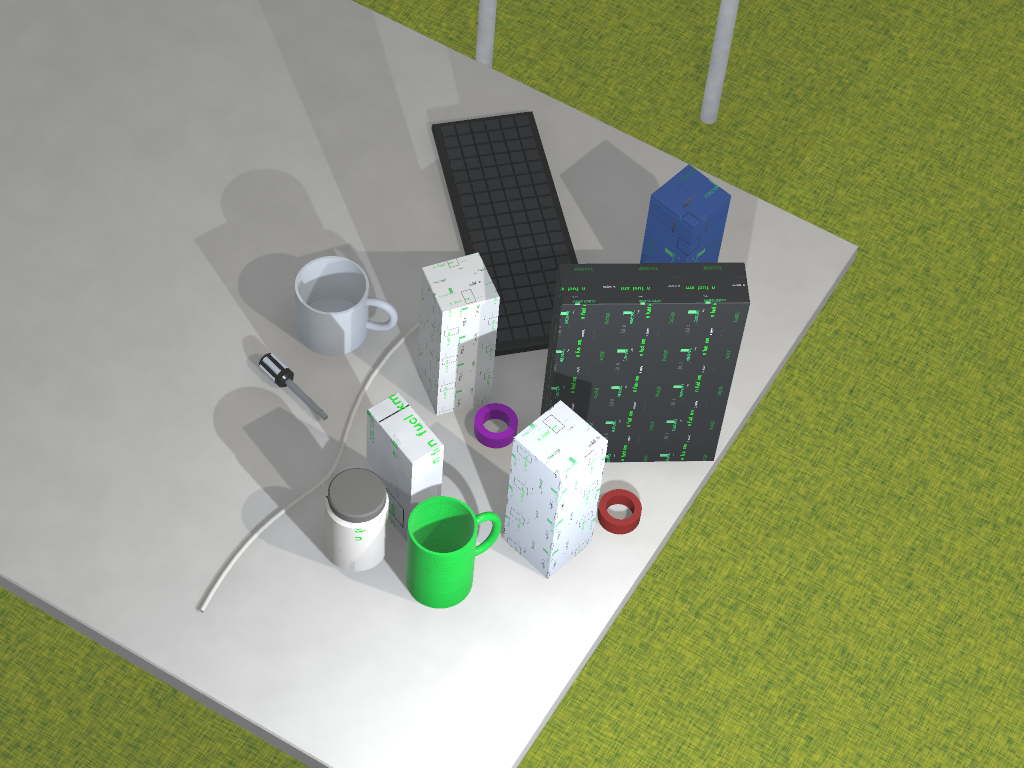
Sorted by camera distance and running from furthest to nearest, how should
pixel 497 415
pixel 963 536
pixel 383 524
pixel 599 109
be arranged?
pixel 599 109 > pixel 963 536 > pixel 497 415 > pixel 383 524

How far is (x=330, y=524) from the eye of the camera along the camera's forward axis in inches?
102.49

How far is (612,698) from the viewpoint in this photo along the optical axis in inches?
132.41

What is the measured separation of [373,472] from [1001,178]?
5.608 feet

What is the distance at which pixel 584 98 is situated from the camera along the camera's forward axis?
4.001m

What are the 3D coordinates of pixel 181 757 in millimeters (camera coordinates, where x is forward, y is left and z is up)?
(3274, 450, -508)

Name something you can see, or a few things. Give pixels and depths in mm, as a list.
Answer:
- box (457, 333): 2667 mm
- jar (356, 519): 2573 mm

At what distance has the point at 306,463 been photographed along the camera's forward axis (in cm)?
274.1

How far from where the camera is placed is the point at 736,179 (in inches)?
154.31

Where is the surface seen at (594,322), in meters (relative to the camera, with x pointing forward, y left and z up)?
(2.539, -0.087, 0.065)

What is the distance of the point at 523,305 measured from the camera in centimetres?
286.6

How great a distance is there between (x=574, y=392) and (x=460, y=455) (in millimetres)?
187

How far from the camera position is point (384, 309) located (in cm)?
279.3

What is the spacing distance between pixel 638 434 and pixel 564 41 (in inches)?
58.89

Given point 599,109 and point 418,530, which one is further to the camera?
point 599,109

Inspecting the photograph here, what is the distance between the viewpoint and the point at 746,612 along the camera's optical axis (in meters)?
3.455

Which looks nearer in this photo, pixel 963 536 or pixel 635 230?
pixel 635 230

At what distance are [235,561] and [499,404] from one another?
0.359m
